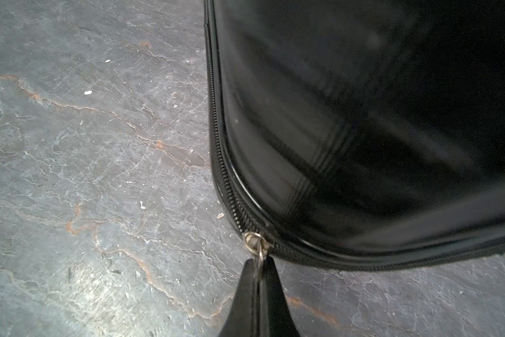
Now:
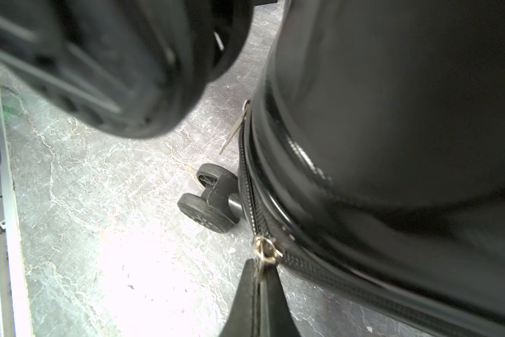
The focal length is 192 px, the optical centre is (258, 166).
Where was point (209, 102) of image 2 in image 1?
[170, 78]
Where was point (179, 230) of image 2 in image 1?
[161, 207]
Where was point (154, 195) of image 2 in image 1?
[125, 177]
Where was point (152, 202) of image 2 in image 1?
[123, 184]
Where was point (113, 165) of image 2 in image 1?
[66, 153]
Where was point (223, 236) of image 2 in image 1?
[209, 204]
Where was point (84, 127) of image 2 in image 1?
[14, 115]
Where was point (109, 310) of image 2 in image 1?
[95, 300]
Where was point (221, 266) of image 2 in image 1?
[212, 231]
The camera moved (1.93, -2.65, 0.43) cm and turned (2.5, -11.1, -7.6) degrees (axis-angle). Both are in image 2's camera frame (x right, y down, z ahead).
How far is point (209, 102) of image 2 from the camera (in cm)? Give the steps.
Match in image 1: (170, 78)
Lens distortion: small, but non-square pixels can throw off triangulation
Estimated depth ~ 29.2 cm
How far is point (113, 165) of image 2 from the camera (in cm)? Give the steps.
Match in image 1: (66, 153)
Lens distortion: small
Corrected for the turn = (66, 153) rotated by (-2.5, 11.1, 7.6) degrees = (132, 143)
Parallax in y = 143 - 165 = -22 px
Pixels from centre = 143 - 166 = -23 px
Depth = (focal length * move down - pixels from centre * move ahead) / parallax = (192 * (-2.65) - (-23) * 0.43) / (-22) = (-508.8 - (-9.89)) / (-22) = -498.91 / (-22) = 22.7 cm
